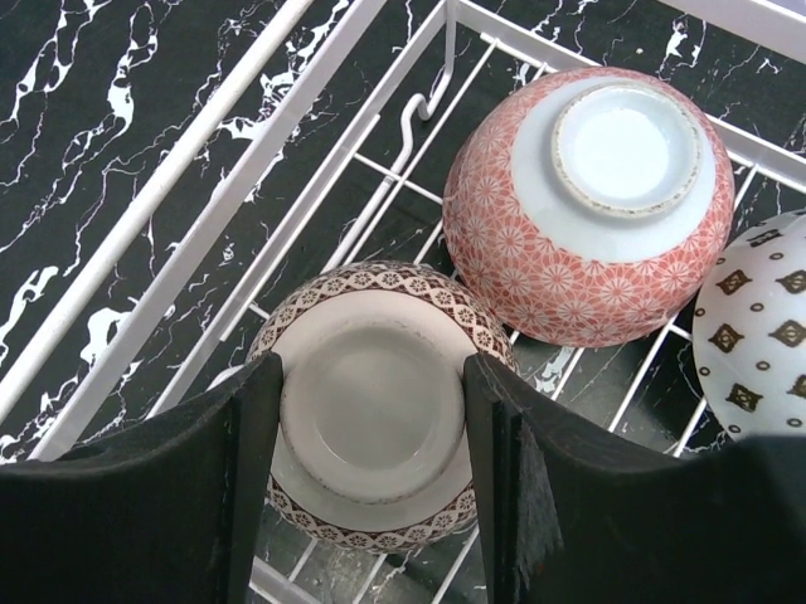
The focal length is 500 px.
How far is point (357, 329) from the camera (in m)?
0.144
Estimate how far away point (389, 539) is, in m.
0.151
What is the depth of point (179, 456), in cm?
7.3
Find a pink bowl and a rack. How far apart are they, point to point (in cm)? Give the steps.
Pink bowl: pixel (583, 246), depth ≈ 16.5 cm
Rack: pixel (765, 160), depth ≈ 21.0 cm
Offset in the image plane ≈ 10.4 cm
Depth offset = 21.0 − 16.5 = 4.5 cm
Straight-line distance = √(offset in the image plane² + depth offset²) = √(10.4² + 4.5²) = 11.3 cm
